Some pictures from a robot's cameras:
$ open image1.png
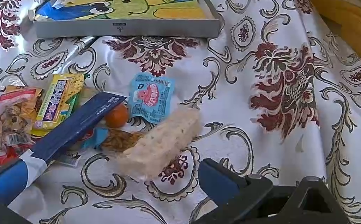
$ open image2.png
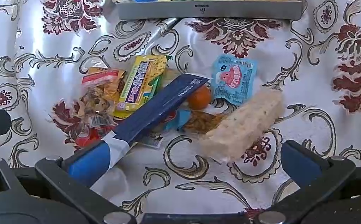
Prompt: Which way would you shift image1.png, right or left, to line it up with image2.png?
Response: Right

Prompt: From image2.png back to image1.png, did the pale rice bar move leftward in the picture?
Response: Yes

